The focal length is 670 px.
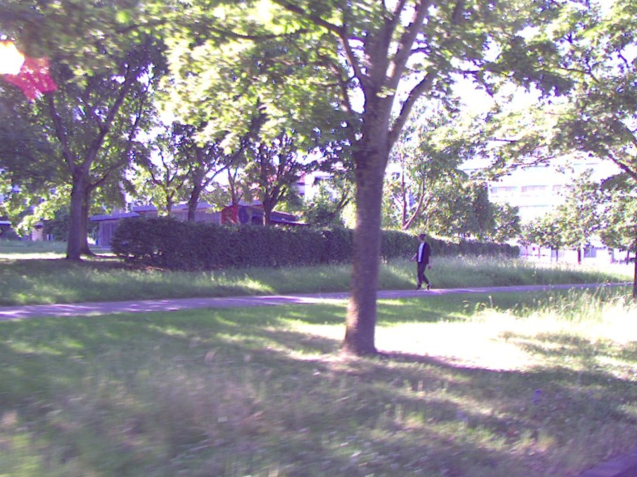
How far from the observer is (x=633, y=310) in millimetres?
13759

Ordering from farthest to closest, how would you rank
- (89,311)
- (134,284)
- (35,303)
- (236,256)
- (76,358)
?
(236,256)
(134,284)
(35,303)
(89,311)
(76,358)

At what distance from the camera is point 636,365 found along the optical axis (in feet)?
26.3

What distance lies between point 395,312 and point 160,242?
1194 cm

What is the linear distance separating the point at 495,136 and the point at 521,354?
9.15 m

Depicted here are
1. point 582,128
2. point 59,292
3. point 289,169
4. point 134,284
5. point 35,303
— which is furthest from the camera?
point 289,169

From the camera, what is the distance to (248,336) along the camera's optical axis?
9112 millimetres

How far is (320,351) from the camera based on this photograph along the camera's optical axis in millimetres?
8232

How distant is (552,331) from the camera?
10.7 metres

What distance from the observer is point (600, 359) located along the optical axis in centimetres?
822

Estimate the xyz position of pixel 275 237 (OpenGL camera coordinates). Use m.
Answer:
(-1.92, 0.04, -29.35)

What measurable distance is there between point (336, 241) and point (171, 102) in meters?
24.8

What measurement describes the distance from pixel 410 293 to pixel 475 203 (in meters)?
56.1

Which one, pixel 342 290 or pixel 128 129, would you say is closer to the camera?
pixel 342 290

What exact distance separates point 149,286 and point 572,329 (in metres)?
9.12

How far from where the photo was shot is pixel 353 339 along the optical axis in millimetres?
8002

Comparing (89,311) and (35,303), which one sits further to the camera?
(35,303)

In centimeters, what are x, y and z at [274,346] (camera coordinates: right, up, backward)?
(-60, -137, -880)

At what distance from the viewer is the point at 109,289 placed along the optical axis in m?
14.5

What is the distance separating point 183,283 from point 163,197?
980 inches

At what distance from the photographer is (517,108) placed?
16233 mm

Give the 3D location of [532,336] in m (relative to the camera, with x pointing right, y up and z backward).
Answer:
(3.22, -1.43, -10.34)

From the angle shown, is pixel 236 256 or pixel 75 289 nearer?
pixel 75 289
